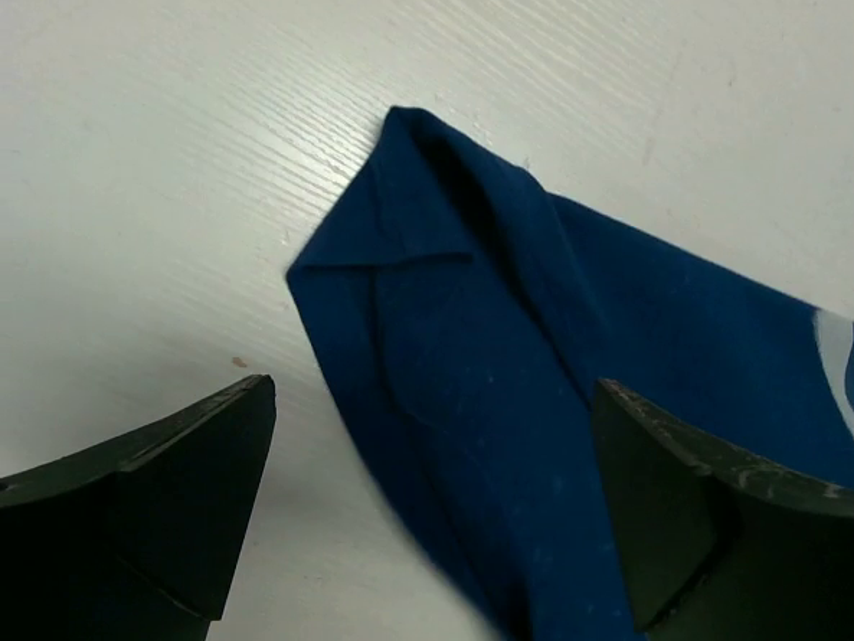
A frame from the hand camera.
Q: How far would the fingers have to move in a straight line to touch the navy cloth at <468, 300>?
A: 108mm.
